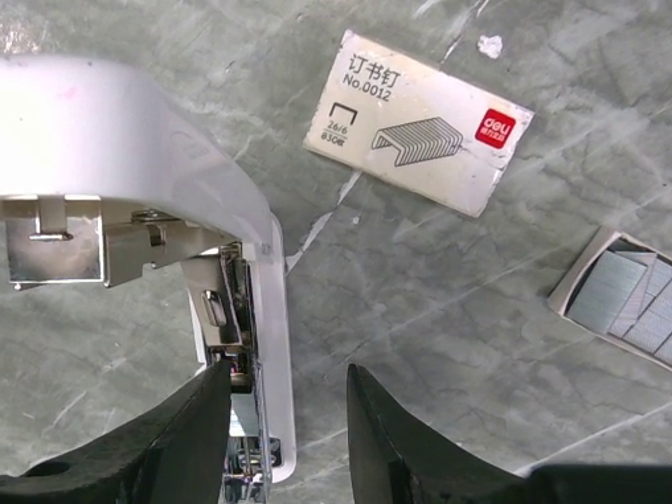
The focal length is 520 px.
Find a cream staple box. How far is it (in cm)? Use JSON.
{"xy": [396, 119], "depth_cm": 13.7}
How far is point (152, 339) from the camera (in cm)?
18.8
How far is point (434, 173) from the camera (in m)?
0.142
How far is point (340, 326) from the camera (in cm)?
18.1
